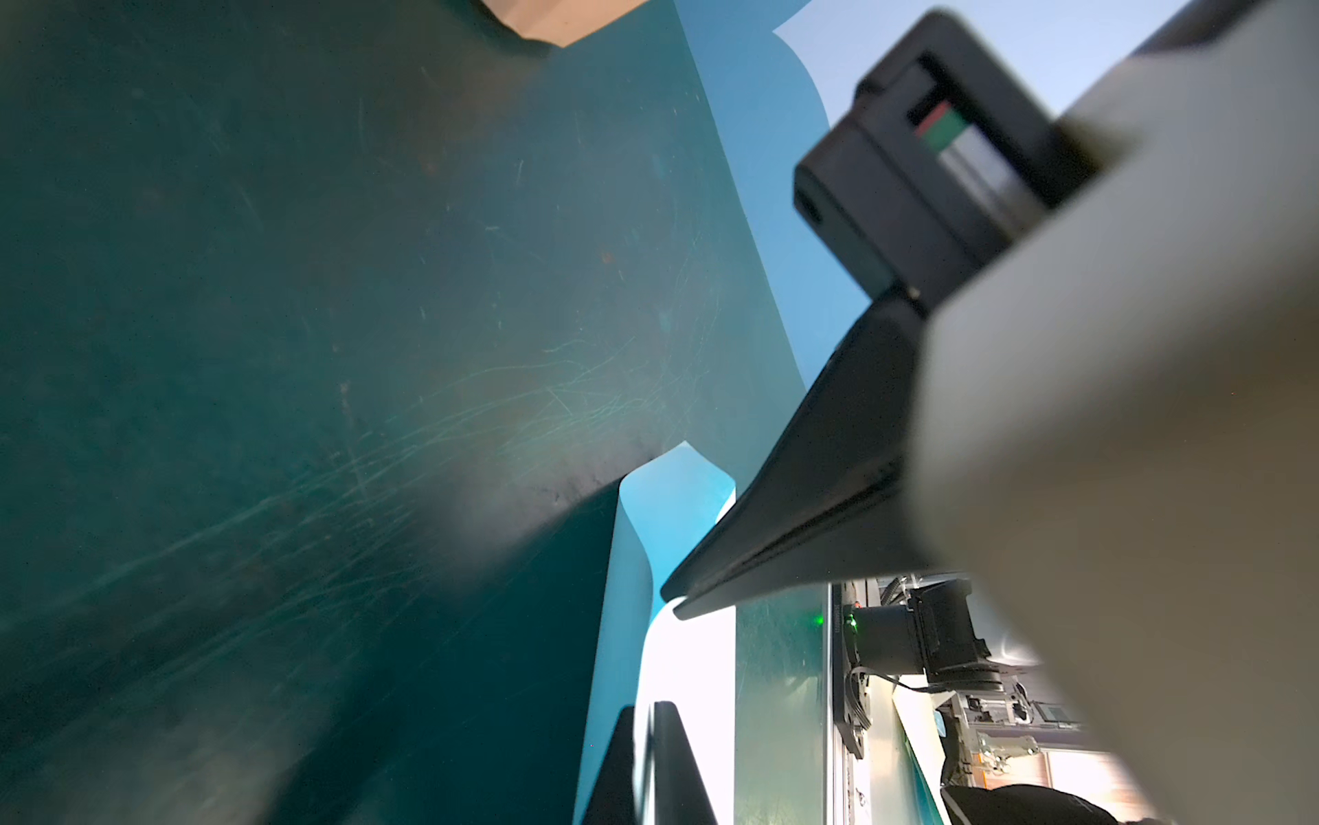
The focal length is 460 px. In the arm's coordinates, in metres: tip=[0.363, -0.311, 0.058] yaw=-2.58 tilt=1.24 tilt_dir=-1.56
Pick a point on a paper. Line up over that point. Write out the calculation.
Paper: at (619, 643)
Where the gripper would land: (494, 693)
Offset right in the image ≈ 0.036 m
Offset up in the image ≈ 0.013 m
Image right, in the arm's axes = (cos(yaw), sin(yaw)) = (cos(-2.58), sin(-2.58)) = (-0.846, -0.533)
Image up, in the arm's axes = (-sin(yaw), cos(yaw)) = (0.533, -0.846)
Move = offset right · image right + offset up · image up = 0.036 · (-0.846, -0.533) + 0.013 · (0.533, -0.846) = (-0.024, -0.030) m
Target = tip + move = (0.363, -0.311) + (-0.024, -0.030) = (0.339, -0.341) m
Distance to move = √((-0.024)² + (-0.030)²) = 0.038 m
Lined up to begin with (within 0.02 m)? 0.038 ≥ 0.02, so no
